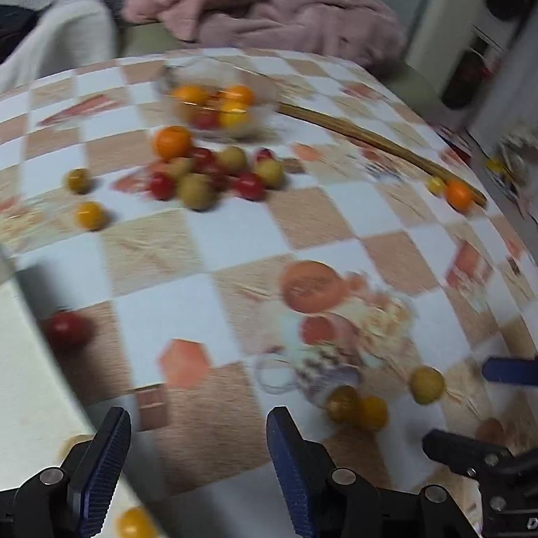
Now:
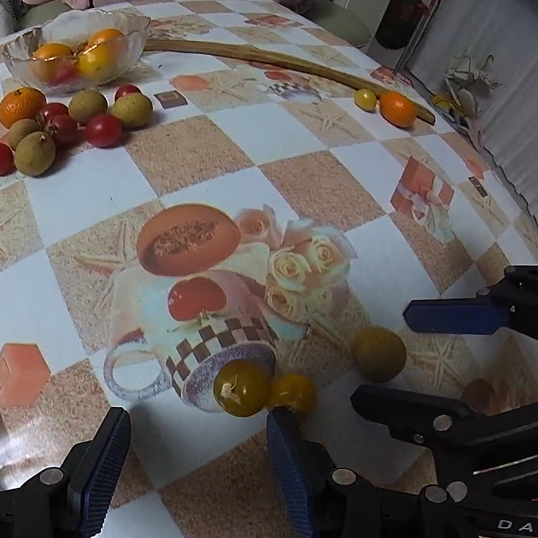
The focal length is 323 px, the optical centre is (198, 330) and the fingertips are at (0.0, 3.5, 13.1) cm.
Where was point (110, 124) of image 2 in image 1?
[256, 183]
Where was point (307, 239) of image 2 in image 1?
[388, 300]
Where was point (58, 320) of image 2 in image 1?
[219, 328]
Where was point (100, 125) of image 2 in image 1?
[251, 183]
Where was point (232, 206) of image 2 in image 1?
[341, 268]
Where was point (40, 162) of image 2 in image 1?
[203, 201]
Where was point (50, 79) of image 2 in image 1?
[195, 122]
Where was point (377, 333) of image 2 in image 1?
[428, 372]
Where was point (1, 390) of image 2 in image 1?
[168, 373]
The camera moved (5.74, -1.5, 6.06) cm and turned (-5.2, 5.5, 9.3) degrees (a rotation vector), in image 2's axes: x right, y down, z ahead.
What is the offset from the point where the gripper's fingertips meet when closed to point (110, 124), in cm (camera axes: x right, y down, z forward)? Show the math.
In image 1: (256, 183)
Lens distortion: too large to triangulate
Depth ≈ 16.2 cm
Right of the camera ≈ -5.3 cm
Down from the camera ≈ -12.5 cm
Offset = (right, down, depth) − fingertips = (-5.3, -12.5, 16.2) − (0.0, 3.5, 13.1) = (-5.3, -16.0, 3.1) cm
Is that point where the fingertips would close? no
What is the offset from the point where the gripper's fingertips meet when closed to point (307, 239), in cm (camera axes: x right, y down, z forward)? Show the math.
In image 1: (388, 300)
Lens distortion: too large to triangulate
Depth ≈ 16.4 cm
Right of the camera ≈ 6.0 cm
Down from the camera ≈ -5.0 cm
Offset = (right, down, depth) − fingertips = (6.0, -5.0, 16.4) − (0.0, 3.5, 13.1) = (6.0, -8.5, 3.3) cm
Is that point where the fingertips would close? no
